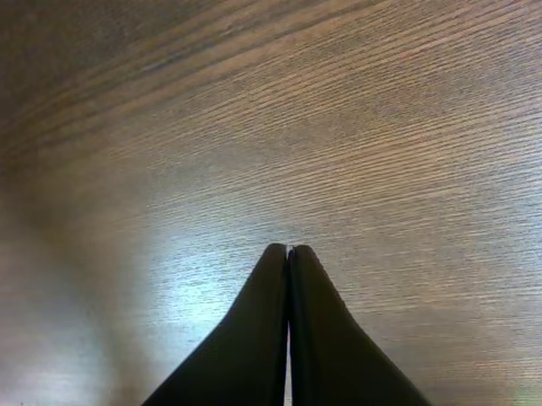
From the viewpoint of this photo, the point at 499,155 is 18.3 centimeters away.
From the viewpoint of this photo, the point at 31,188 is 32.6 centimeters away.
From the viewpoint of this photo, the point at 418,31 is 17.6 centimeters away.
